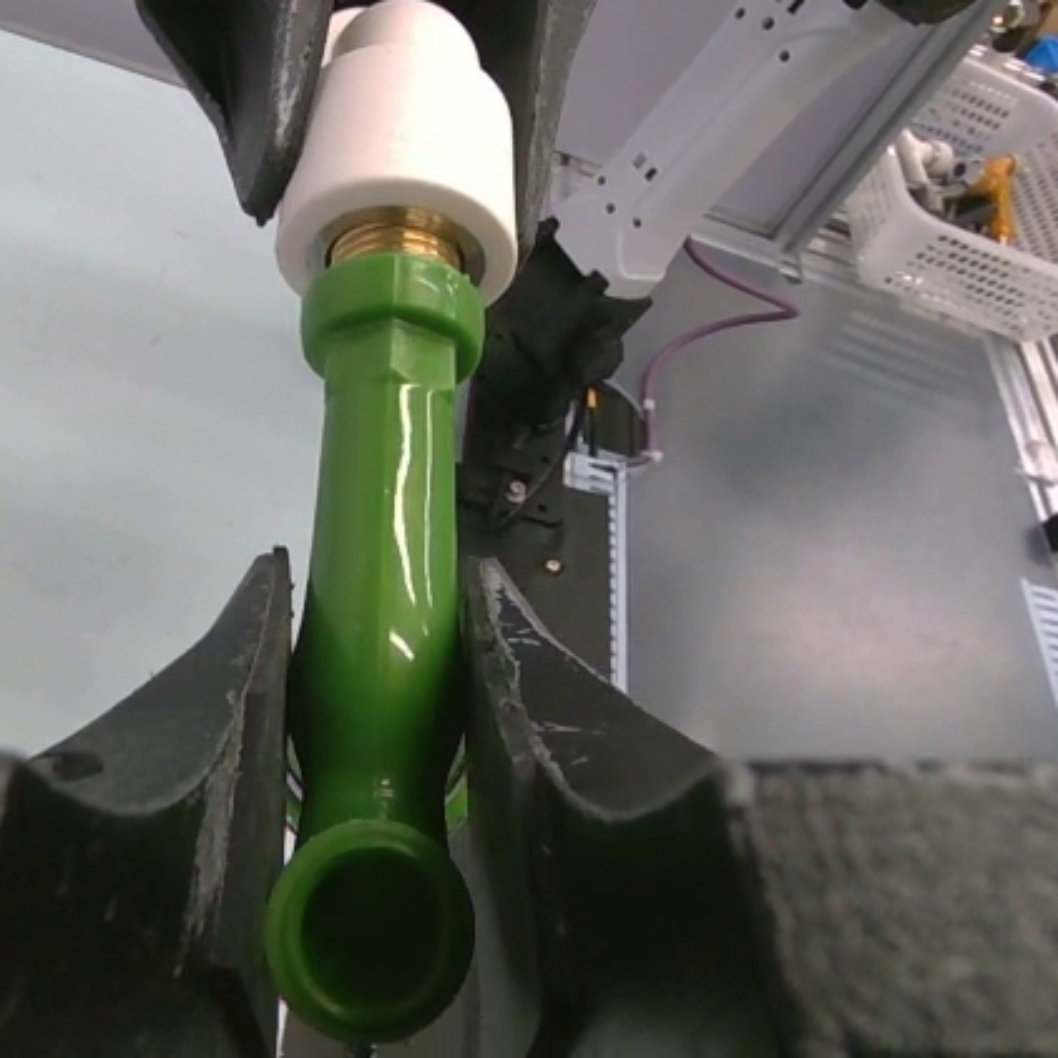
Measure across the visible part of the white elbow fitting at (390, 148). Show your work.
Real size ≈ 3.2 cm
Edges: (304, 146), (510, 152)
Size in pixels = √((510 - 304)² + (152 - 146)²) = 206 px
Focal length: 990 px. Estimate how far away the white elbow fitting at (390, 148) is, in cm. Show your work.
Depth = focal length · real size / size in pixels = 990 · 3.2 / 206 = 15.4 cm
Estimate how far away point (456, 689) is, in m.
0.122
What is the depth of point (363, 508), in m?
0.125
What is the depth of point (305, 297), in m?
0.144
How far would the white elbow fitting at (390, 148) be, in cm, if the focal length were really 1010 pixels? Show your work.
Depth = focal length · real size / size in pixels = 1010 · 3.2 / 206 = 15.7 cm
